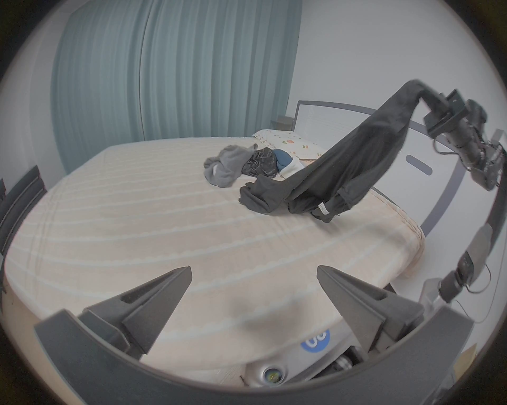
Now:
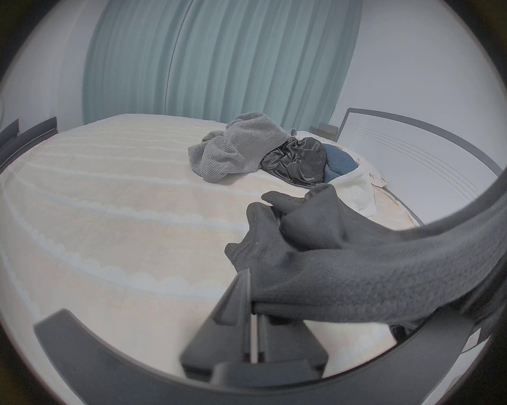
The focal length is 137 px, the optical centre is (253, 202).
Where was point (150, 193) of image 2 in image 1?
[201, 198]
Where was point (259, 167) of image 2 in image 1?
[241, 173]
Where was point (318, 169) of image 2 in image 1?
[273, 166]
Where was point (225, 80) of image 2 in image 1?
[191, 98]
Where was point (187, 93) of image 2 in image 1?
[160, 116]
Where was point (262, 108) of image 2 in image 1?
[227, 116]
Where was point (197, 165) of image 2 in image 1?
[212, 181]
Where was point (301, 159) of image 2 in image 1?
[262, 163]
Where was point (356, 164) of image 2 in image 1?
[292, 159]
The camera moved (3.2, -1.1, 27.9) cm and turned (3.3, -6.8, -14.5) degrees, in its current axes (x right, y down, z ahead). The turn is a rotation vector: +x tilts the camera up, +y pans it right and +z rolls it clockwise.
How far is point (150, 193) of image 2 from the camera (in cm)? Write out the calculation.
Match in image 1: (201, 198)
Lens distortion: too large to triangulate
Depth by eye ≈ 16.1 cm
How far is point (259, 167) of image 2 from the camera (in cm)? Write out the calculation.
Match in image 1: (241, 173)
Lens distortion: small
Without the rotation = (241, 173) rotated by (-3.3, 6.8, 14.5) degrees = (264, 181)
Shift in y = 181 - 167 = 14 px
Pixels from centre = 181 - 202 = -21 px
Depth = (focal length * move down - pixels from centre * move ahead) / shift = (137 * (-1.1) - (-21) * 27.9) / 14 = (-150.7 - (-585.9)) / 14 = 435.2 / 14 = 31.1 cm
